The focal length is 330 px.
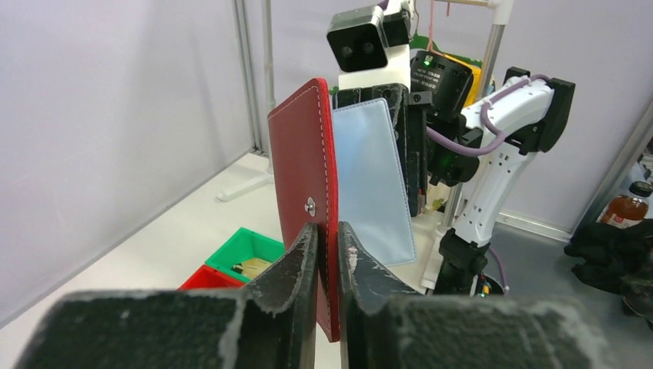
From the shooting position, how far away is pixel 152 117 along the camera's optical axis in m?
0.829

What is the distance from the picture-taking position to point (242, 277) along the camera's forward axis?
0.644m

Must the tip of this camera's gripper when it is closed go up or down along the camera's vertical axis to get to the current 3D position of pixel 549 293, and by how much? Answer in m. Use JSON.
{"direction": "down", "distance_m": 0.213}

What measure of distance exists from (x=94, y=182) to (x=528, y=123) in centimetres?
86.1

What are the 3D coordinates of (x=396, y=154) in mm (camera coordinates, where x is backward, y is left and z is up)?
(-178, -34, 17)

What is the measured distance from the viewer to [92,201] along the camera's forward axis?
74.7cm

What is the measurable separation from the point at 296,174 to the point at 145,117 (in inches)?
31.70

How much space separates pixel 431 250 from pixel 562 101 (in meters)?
0.444

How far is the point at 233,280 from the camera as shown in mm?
633

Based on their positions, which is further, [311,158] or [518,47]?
[518,47]

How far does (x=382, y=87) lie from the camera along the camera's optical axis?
0.241 metres

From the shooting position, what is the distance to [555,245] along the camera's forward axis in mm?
823

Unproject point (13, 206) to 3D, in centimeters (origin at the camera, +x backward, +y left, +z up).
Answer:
(-61.9, 59.7, -3.9)

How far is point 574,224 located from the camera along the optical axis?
33.09 inches

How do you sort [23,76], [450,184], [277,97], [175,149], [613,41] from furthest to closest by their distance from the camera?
[277,97]
[175,149]
[613,41]
[23,76]
[450,184]

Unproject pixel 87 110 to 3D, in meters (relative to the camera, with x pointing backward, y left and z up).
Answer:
(-0.690, 0.511, 0.158)

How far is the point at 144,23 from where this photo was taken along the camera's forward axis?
744 mm

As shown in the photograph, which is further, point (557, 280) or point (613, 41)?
point (557, 280)

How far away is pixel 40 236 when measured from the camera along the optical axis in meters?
0.672

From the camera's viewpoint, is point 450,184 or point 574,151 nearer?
point 450,184

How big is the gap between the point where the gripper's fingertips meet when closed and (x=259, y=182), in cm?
87.5

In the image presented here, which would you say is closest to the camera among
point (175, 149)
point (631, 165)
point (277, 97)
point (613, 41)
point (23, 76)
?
point (23, 76)

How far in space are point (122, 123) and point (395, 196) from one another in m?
0.792

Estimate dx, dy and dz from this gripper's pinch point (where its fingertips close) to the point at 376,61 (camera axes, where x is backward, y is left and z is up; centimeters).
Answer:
(-11.3, -3.8, 11.7)

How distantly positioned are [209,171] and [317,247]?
1.025 m

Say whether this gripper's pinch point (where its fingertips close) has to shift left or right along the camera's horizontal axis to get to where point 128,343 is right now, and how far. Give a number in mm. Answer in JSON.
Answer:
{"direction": "left", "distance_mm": 17}

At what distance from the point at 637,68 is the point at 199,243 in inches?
39.14
